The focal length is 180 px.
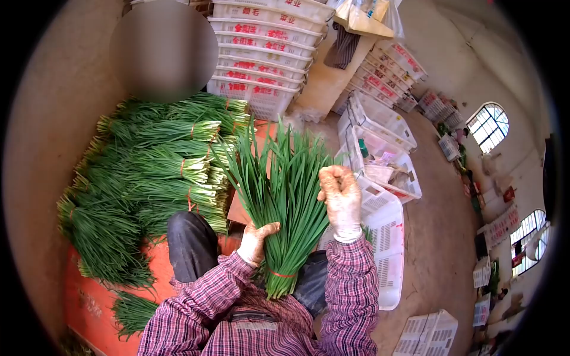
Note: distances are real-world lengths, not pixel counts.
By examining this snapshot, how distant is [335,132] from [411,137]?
785mm

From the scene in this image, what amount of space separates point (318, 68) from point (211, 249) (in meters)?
1.35

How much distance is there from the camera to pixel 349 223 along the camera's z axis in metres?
0.28

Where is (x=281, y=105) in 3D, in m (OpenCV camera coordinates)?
(0.011, -0.540, 1.240)

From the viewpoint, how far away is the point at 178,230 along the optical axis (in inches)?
17.38

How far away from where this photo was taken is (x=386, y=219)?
40.80 inches

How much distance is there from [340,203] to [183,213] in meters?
0.43

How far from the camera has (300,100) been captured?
1428 millimetres

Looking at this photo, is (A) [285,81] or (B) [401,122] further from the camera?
(B) [401,122]

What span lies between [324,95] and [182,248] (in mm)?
1483

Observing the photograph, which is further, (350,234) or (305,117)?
(305,117)

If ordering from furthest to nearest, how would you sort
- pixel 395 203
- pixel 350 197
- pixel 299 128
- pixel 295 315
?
1. pixel 299 128
2. pixel 395 203
3. pixel 295 315
4. pixel 350 197

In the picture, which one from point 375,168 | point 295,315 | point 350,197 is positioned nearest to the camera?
point 350,197

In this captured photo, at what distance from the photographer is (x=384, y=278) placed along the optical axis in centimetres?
80.9

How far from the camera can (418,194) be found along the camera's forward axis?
1.09 meters

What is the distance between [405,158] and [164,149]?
177.5 cm

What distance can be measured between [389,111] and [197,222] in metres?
1.92

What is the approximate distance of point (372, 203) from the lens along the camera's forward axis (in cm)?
105.7

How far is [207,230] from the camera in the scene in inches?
20.31

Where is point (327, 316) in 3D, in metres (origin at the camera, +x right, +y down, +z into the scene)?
(0.106, 0.305, 0.311)

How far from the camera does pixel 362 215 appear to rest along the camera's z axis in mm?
1196

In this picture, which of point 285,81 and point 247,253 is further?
point 285,81

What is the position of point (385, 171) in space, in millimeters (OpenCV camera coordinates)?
(710, -57, 1083)
